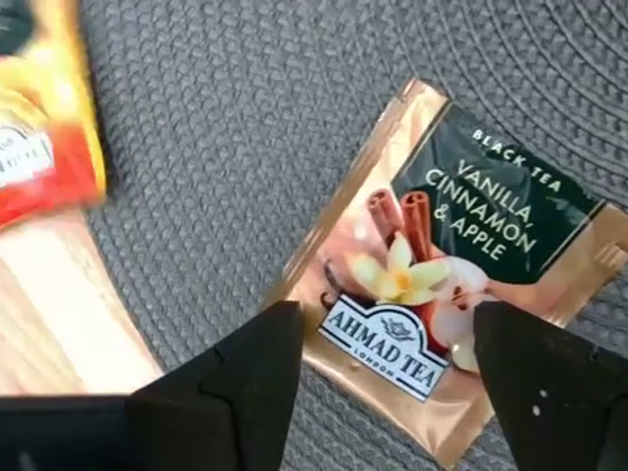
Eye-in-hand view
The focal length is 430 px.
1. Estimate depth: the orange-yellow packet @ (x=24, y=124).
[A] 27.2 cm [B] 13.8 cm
B
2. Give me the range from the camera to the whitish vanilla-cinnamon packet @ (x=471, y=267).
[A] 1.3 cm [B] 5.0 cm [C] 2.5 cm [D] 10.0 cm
D
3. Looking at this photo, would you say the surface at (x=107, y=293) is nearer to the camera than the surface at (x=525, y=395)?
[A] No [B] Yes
A
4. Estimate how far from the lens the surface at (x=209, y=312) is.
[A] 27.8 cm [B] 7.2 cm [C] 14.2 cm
C
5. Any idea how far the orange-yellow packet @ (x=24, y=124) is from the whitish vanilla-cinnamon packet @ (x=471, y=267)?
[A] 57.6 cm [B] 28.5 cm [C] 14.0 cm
C
